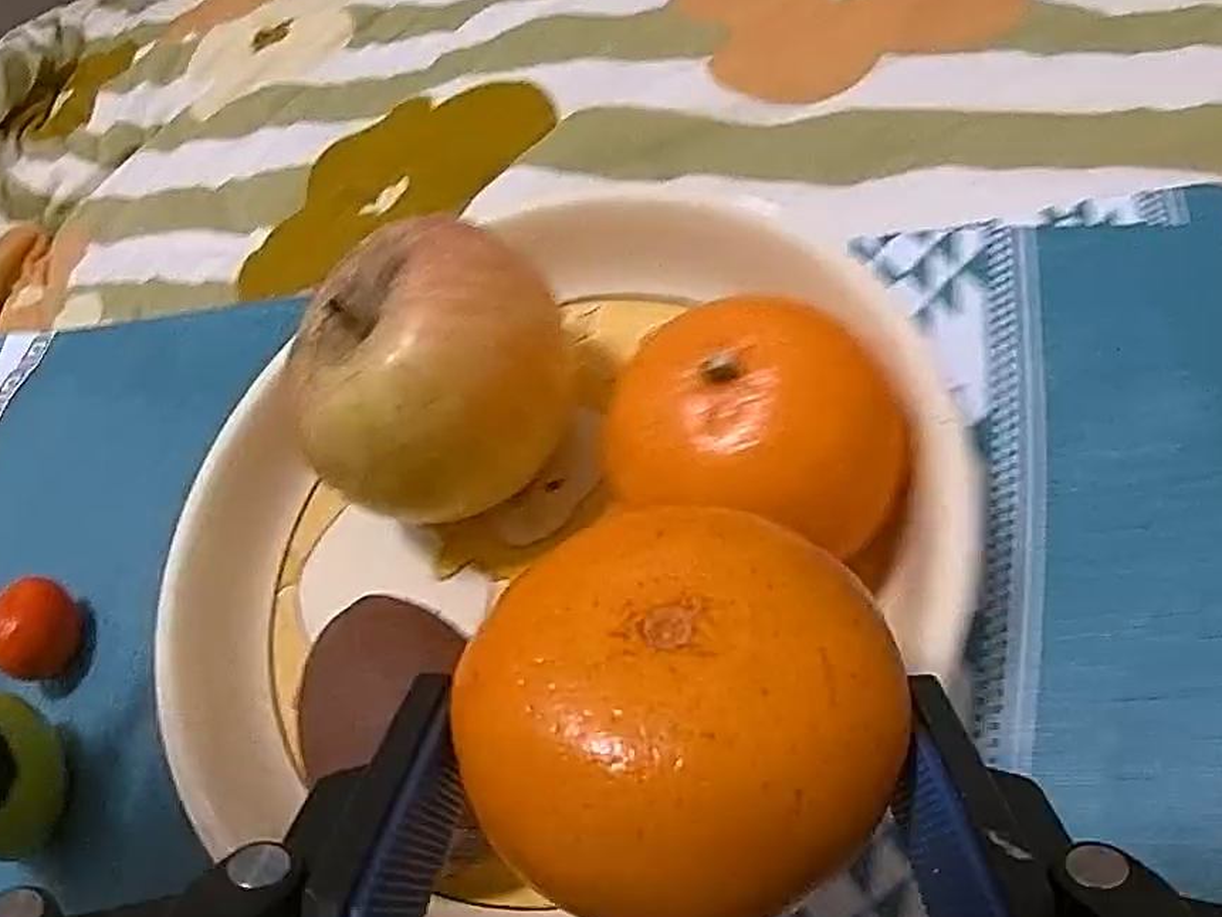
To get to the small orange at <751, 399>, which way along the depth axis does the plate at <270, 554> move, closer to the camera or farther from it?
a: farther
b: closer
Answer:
b
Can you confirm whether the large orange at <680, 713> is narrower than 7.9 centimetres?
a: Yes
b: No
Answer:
a
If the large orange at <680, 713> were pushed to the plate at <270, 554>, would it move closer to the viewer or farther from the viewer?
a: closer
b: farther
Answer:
b
